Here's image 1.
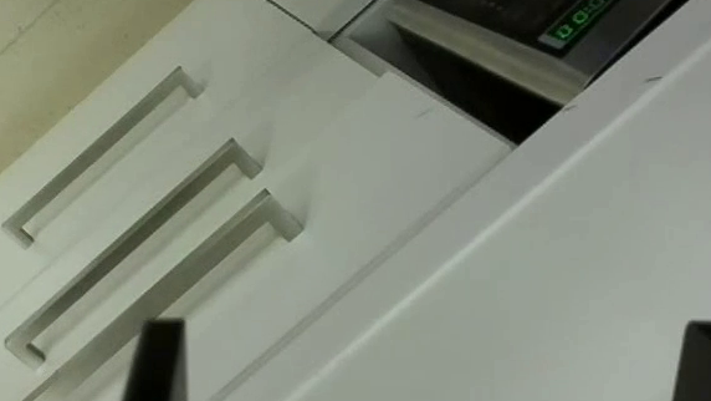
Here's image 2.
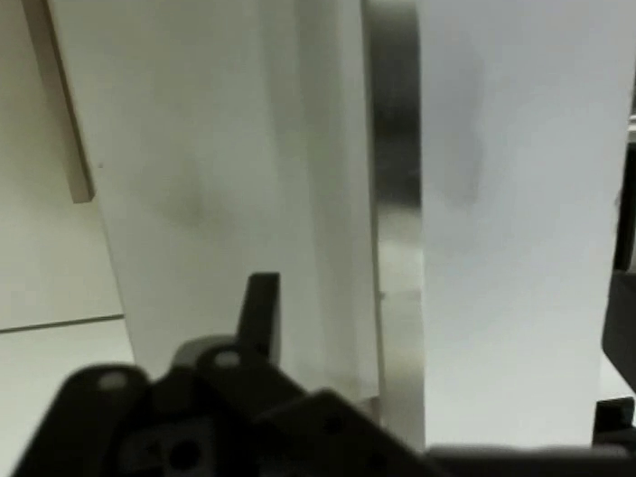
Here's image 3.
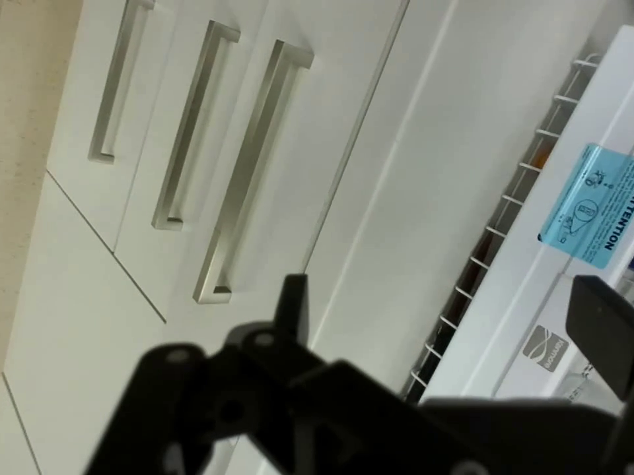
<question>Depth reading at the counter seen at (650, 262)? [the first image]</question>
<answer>486mm or so.</answer>
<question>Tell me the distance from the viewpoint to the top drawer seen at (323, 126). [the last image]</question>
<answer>Roughly 391mm.</answer>
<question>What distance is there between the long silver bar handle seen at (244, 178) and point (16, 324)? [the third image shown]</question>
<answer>I'd say 843mm.</answer>
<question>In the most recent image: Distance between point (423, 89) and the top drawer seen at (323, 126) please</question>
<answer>roughly 91mm</answer>
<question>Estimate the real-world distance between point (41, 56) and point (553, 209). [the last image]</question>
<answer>roughly 994mm</answer>
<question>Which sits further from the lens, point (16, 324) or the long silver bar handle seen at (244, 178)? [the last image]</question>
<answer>Point (16, 324).</answer>
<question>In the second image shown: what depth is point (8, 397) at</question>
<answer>Roughly 548mm.</answer>
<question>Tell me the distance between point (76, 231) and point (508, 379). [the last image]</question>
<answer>That's roughly 704mm.</answer>
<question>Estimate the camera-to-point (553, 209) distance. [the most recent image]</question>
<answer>Estimated at 422mm.</answer>
